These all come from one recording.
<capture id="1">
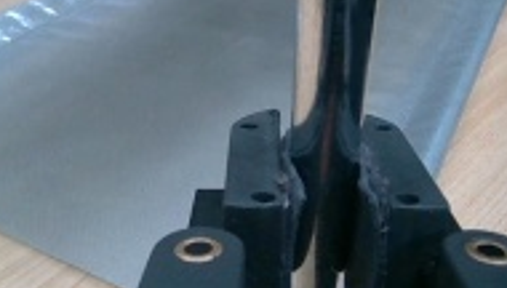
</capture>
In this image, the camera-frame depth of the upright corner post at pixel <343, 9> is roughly 2.9 in.
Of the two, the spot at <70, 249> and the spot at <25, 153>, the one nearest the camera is the spot at <70, 249>.
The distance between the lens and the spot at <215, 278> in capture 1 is 2.6 in.
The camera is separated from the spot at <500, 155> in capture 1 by 10.0 in.
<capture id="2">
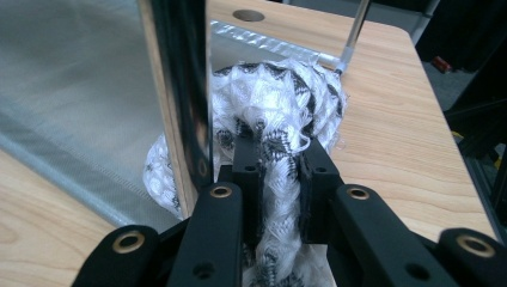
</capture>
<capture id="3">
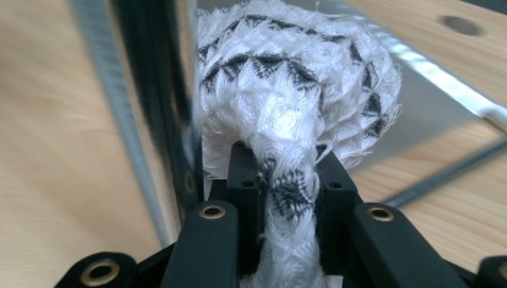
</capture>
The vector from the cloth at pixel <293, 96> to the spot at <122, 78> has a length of 7.4 in.
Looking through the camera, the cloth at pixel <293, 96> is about 3.4 in away.
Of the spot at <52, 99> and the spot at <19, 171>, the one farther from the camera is the spot at <52, 99>.
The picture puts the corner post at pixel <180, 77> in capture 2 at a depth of 2.5 in.
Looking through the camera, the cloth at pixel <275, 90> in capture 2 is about 4.0 in away.
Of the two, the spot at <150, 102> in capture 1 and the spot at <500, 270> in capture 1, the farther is the spot at <150, 102> in capture 1.
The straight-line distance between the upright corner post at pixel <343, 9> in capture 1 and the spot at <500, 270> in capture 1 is 1.5 in.
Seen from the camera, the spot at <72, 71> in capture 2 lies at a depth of 10.0 in.
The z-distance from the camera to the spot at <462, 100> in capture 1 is 11.5 in.
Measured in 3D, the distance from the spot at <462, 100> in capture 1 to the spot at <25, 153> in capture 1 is 8.3 in.
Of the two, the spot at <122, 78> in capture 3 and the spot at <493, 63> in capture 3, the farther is the spot at <493, 63> in capture 3.
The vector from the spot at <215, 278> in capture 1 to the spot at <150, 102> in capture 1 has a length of 9.0 in.
